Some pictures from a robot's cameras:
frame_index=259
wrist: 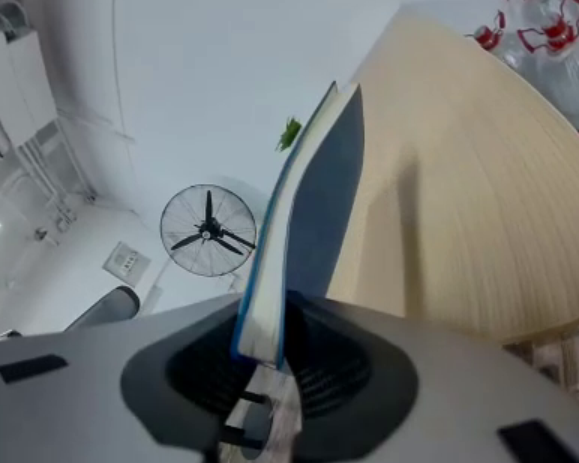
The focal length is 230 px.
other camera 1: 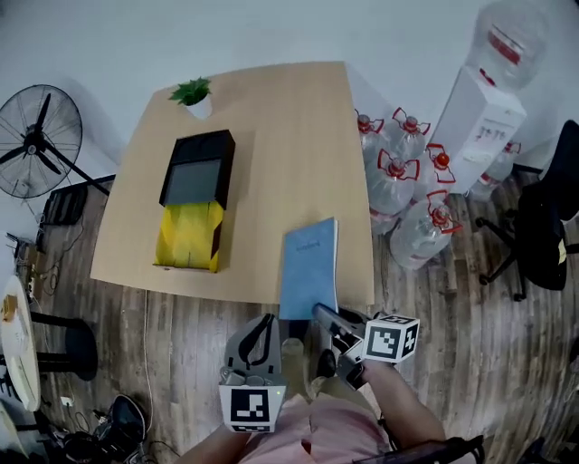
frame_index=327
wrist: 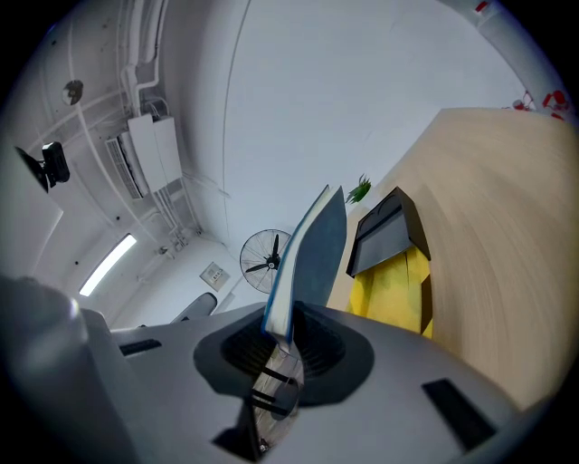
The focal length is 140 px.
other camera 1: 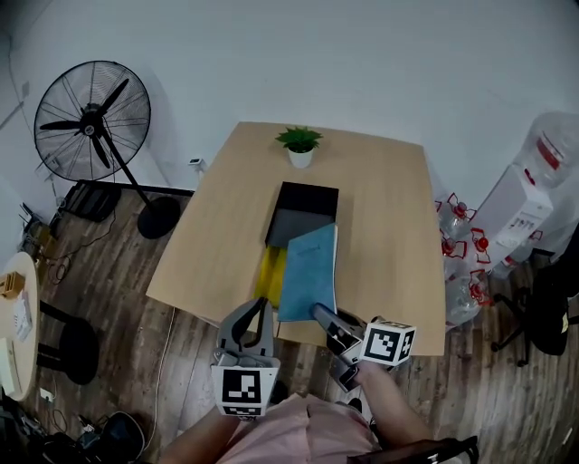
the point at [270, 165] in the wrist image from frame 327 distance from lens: 108.8 cm.
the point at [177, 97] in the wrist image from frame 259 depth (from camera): 111.2 cm.
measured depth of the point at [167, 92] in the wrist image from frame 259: 110.1 cm.
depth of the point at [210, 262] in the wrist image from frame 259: 180.6 cm.
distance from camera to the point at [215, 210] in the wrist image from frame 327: 211.5 cm.
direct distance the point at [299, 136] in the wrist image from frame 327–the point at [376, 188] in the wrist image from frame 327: 60.8 cm.
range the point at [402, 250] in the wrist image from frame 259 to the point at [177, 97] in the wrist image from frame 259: 144.0 cm.
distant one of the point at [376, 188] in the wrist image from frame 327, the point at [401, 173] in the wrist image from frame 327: The point at [376, 188] in the wrist image from frame 327.
